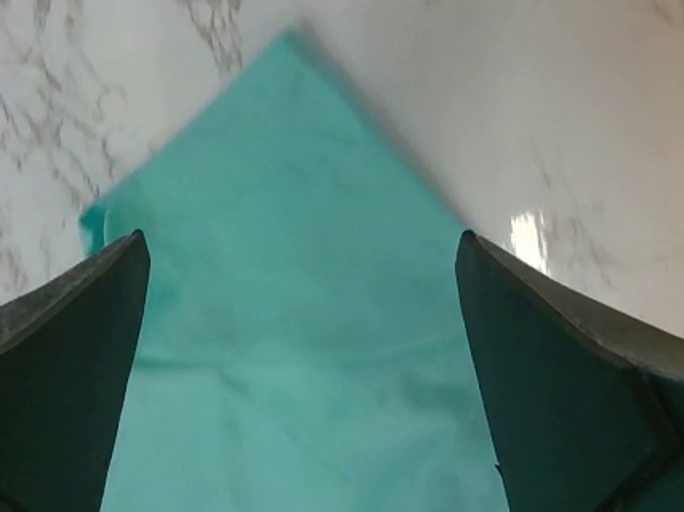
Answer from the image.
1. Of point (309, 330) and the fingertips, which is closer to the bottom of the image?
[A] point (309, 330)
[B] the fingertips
[A] point (309, 330)
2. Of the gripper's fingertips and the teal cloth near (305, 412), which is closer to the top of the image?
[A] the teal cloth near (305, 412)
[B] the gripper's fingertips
[B] the gripper's fingertips
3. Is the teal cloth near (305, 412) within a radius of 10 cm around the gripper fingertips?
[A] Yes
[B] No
[B] No
